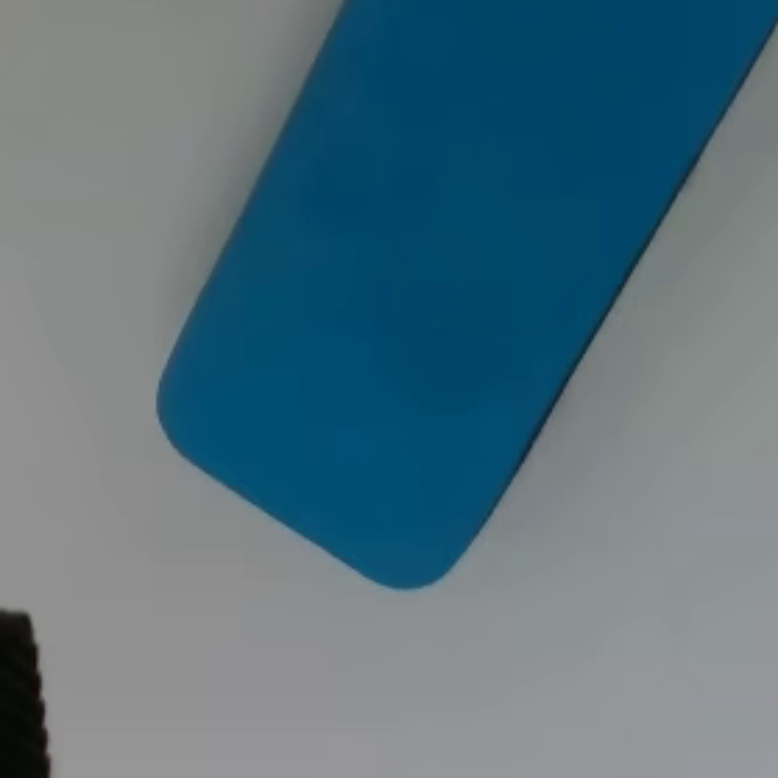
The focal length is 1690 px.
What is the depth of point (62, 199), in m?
0.263
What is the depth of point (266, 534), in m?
0.270
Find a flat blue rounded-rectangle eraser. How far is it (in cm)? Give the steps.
Location: (478, 168)
Edges: (305, 86), (634, 269)
Size in the image = sqrt((634 - 305)^2 + (269 - 86)^2) = 376 px
Real size: about 5.1 cm
Depth = focal length * real size / size in the image = 1690 * 5.1 / 376 = 22.9 cm
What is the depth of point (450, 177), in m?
0.227
